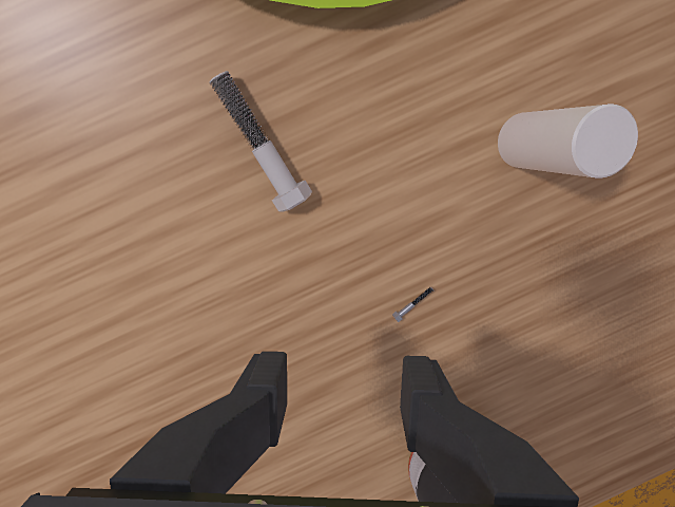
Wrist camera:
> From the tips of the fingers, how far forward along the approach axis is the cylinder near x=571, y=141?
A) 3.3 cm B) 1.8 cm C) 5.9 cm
C)
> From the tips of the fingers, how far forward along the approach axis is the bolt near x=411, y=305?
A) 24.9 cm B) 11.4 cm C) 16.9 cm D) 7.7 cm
B)
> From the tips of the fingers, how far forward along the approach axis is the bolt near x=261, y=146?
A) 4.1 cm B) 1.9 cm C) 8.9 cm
C)
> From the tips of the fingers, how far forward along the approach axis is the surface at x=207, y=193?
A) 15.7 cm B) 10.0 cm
B)
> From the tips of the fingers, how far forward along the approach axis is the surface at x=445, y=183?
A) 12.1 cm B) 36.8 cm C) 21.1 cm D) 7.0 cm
A)
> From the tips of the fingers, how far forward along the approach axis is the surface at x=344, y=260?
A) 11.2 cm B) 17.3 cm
A)
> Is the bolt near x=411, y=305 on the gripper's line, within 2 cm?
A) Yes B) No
B)
